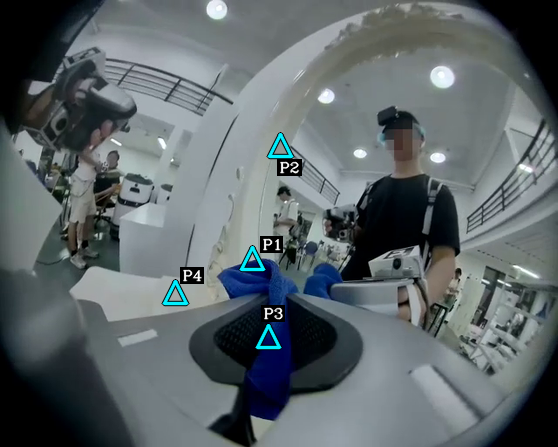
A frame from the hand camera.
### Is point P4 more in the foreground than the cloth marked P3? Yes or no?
No

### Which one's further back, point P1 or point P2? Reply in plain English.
Probably point P2.

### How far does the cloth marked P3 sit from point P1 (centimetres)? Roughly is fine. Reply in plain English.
roughly 14 cm

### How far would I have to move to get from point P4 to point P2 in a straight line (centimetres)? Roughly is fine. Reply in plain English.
Somewhere around 42 cm.

